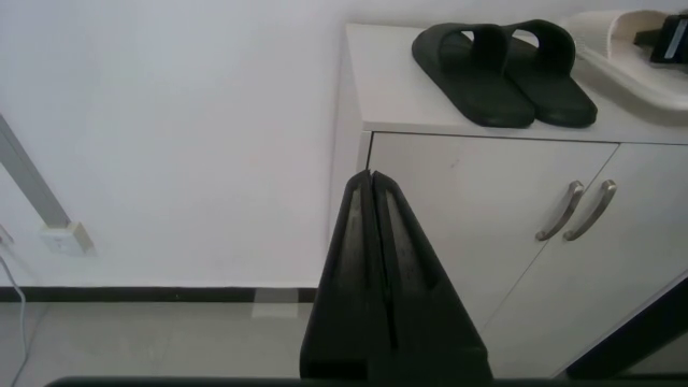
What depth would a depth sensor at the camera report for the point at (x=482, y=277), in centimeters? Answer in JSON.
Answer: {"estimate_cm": 46.0}
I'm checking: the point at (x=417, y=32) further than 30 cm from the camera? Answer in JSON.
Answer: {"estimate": true}
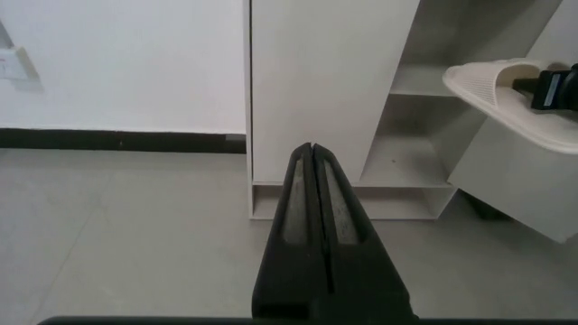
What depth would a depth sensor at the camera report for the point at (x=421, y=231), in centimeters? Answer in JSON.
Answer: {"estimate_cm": 74.0}
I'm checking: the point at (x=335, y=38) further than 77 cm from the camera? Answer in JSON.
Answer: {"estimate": false}
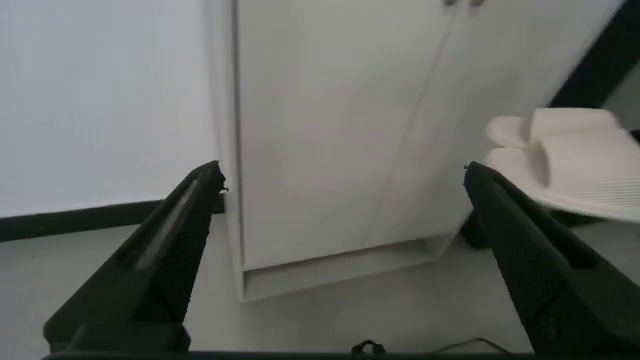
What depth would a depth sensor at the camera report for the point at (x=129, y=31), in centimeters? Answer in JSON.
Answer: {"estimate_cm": 49.1}
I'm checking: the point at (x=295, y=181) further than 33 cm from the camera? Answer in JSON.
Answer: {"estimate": true}
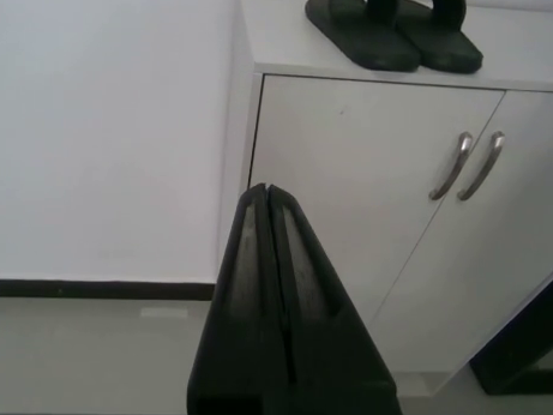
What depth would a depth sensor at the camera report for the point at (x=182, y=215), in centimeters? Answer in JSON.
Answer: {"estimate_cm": 79.0}
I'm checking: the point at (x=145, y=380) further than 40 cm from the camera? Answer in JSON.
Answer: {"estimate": true}
